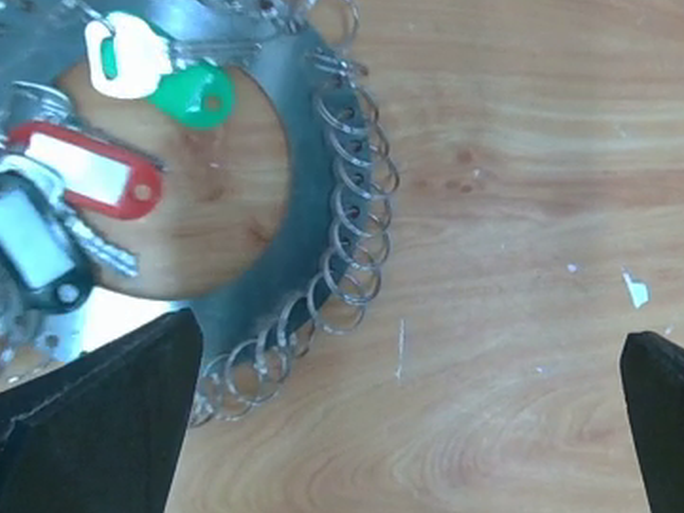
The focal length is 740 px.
Operator: Estimate the camera's range to point (44, 474).
(a) 9 centimetres
(b) 4 centimetres
(c) 2 centimetres
(d) 1 centimetre
Robot: a
Operator: Estimate the true distance between point (584, 498) and point (533, 381).
(a) 5 centimetres
(b) 10 centimetres
(c) 3 centimetres
(d) 21 centimetres
Robot: a
Operator: Depth to point (491, 294), please.
(a) 27 centimetres
(b) 80 centimetres
(c) 46 centimetres
Robot: a
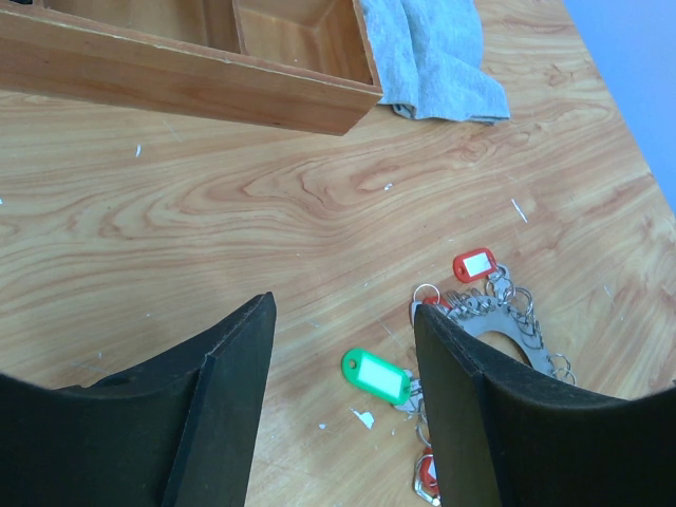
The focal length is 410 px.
Operator: Estimate the camera's range to point (490, 467).
(a) 5 centimetres
(b) 10 centimetres
(c) 7 centimetres
(d) 16 centimetres
Robot: c
Operator: Estimate the true distance between point (490, 467) and point (348, 194).
(a) 132 centimetres
(b) 41 centimetres
(c) 23 centimetres
(d) 73 centimetres
Robot: c
Operator: Depth to point (348, 194), please.
(a) 28 centimetres
(b) 11 centimetres
(c) 18 centimetres
Robot: a
